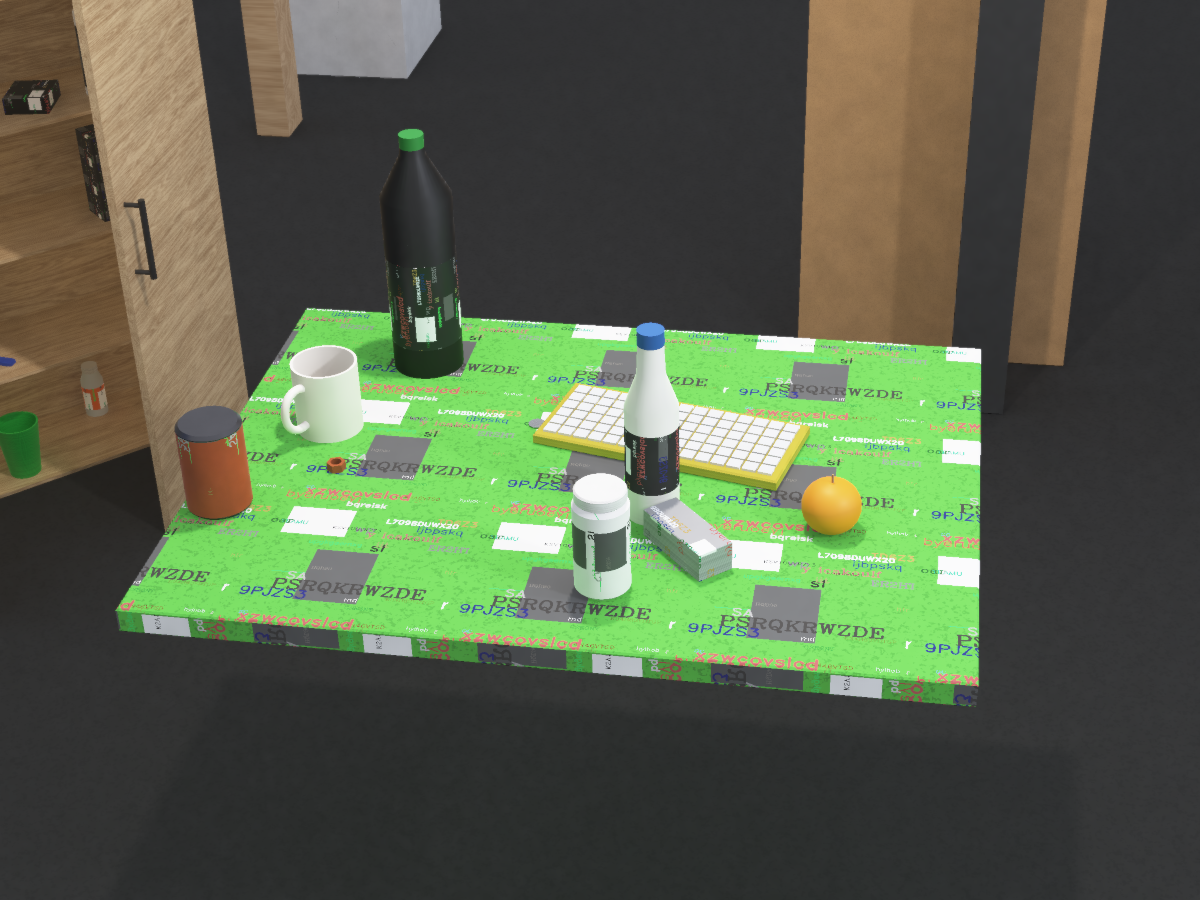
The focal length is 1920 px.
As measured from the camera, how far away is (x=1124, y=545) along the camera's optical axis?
3.291 meters

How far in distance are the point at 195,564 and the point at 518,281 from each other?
7.119 feet

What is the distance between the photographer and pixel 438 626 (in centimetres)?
198.0

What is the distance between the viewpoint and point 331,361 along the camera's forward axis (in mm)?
2317

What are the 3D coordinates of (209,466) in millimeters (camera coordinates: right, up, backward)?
(-429, -18, -2114)

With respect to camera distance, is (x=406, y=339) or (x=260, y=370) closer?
(x=406, y=339)

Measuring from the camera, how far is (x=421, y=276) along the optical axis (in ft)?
7.667

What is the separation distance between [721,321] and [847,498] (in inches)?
77.26

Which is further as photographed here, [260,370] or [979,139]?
[260,370]

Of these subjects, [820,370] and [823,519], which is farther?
[820,370]

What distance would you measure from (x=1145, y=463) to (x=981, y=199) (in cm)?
57.1

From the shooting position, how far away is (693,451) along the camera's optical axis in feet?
7.290

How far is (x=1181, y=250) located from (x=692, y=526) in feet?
8.284

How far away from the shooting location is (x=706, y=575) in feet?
6.679

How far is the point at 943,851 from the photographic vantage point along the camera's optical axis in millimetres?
2680

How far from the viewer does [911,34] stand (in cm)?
350.3

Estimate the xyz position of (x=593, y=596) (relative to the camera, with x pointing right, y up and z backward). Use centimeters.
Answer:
(-0.7, -15.3, -200.3)
